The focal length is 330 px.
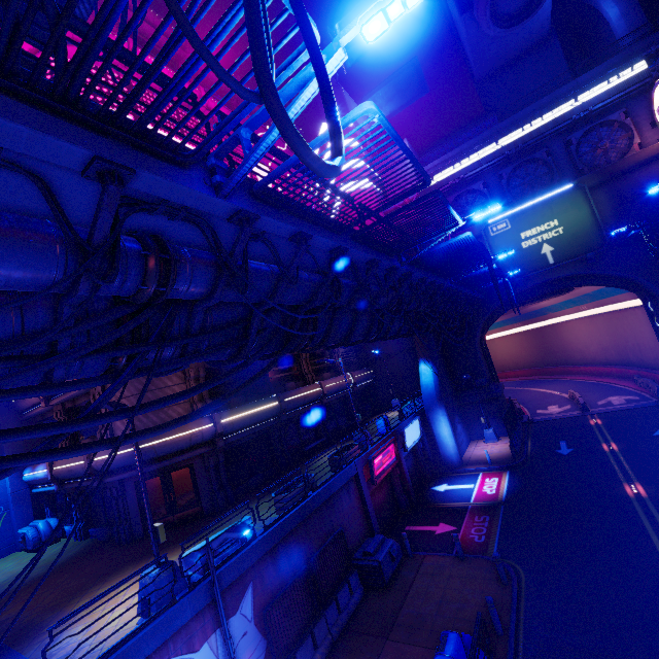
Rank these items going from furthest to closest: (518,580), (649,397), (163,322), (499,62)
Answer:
1. (499,62)
2. (649,397)
3. (518,580)
4. (163,322)

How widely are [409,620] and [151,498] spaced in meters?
12.7

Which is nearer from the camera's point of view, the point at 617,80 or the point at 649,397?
the point at 617,80

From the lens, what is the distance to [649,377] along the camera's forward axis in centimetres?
3250

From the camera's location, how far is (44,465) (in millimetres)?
18828

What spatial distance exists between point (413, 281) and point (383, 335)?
2.69 m

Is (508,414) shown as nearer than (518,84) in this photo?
Yes

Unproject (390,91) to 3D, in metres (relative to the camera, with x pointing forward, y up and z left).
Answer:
(43.25, 31.29, -8.04)

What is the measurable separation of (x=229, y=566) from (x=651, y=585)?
13.8m

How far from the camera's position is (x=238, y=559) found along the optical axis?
10328 mm

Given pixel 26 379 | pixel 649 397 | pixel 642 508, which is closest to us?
pixel 26 379

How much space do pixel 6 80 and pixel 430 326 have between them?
62.1 feet

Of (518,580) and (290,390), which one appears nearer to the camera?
(518,580)

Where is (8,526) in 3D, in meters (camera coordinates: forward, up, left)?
(19.81, -11.86, 19.29)

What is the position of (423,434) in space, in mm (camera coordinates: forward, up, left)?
(25812, -8187, -7381)

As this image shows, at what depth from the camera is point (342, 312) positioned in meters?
11.1

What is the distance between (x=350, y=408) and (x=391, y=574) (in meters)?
15.7

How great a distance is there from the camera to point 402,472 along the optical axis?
21.3 m

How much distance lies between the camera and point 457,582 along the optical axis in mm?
13219

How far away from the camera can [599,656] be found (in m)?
9.18

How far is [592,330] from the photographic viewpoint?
4131cm

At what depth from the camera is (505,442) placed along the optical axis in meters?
27.5

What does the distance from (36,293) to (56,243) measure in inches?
41.8
